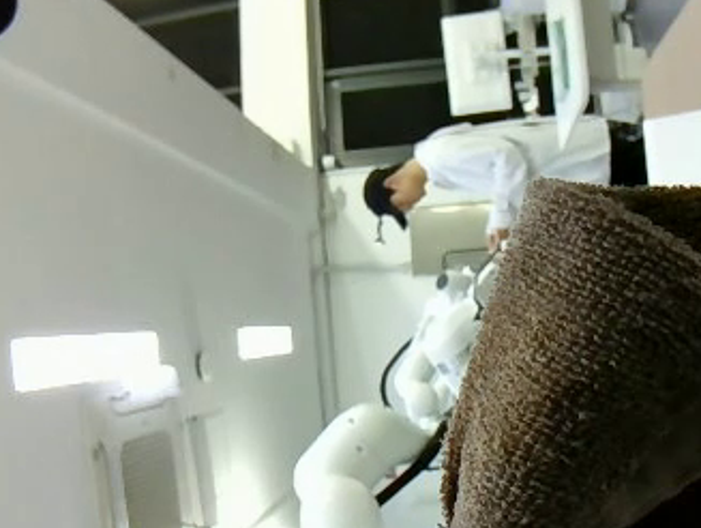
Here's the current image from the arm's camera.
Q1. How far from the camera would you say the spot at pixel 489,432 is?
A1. 12.5 centimetres.

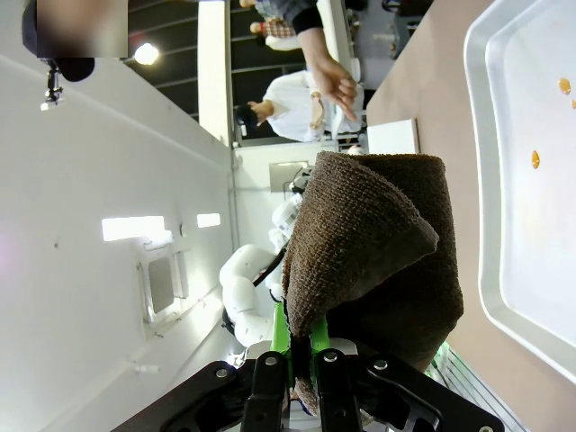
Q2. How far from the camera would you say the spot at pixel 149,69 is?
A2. 572.5 centimetres.

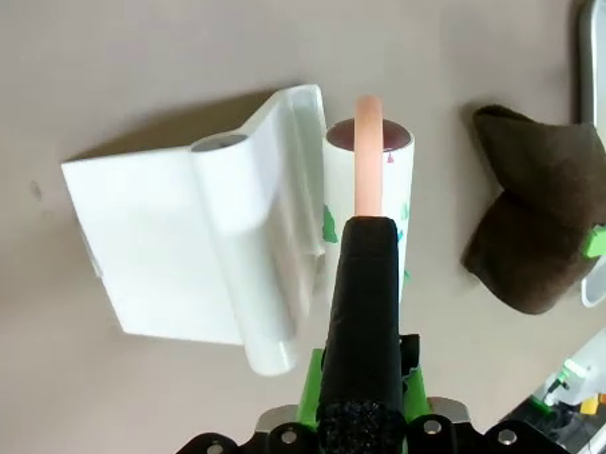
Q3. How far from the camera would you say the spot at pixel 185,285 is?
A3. 22.7 centimetres.

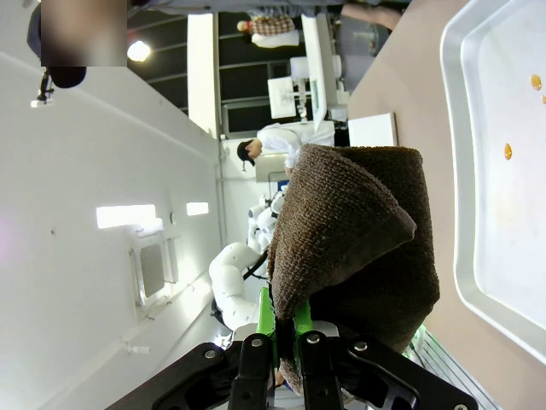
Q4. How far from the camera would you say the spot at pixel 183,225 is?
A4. 415.0 centimetres.

